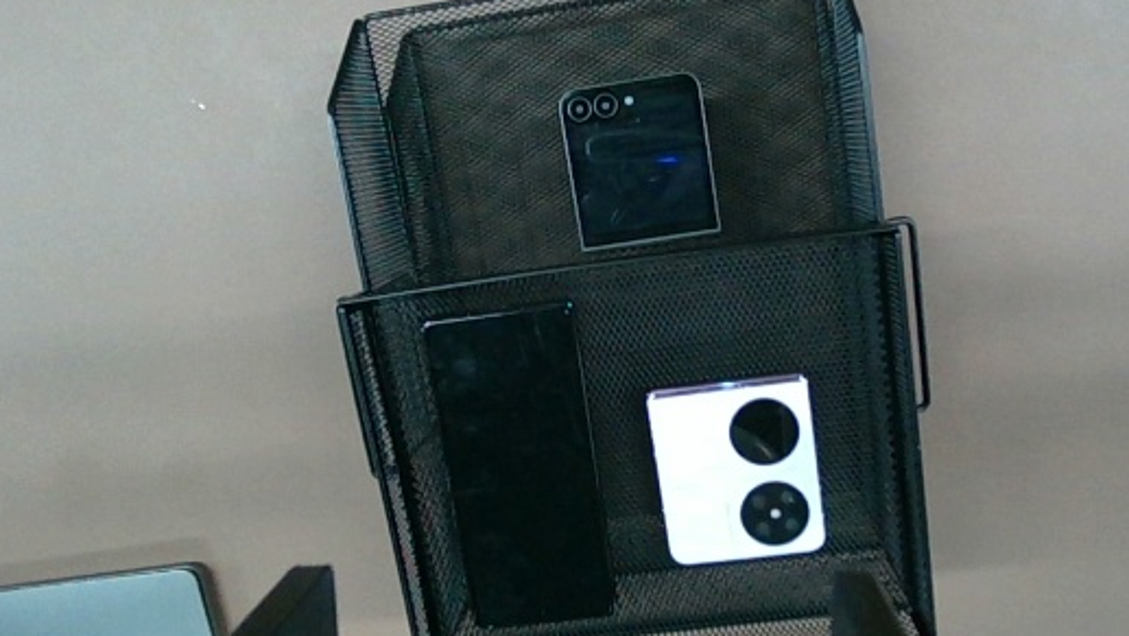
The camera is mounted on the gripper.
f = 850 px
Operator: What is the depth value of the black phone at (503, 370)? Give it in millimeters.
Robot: About 399 mm.
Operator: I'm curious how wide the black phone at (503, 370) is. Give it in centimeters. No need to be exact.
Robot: 7 cm or so.
